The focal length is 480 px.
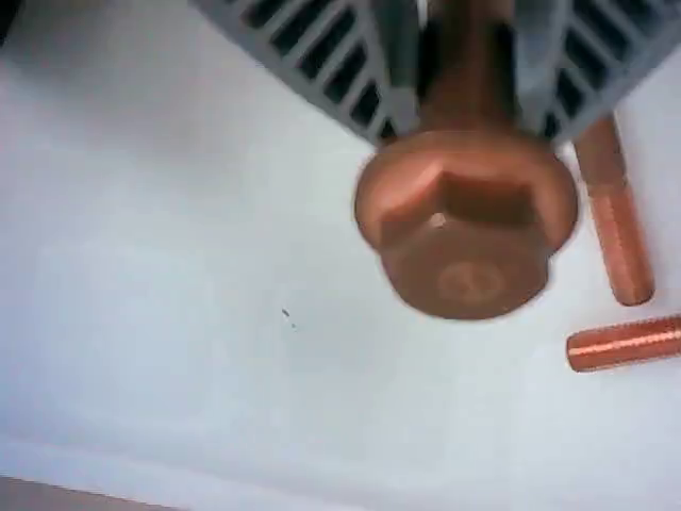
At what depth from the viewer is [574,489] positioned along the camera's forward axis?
0.762 feet

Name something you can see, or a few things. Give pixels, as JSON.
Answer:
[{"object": "copper bolt", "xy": [466, 229]}]
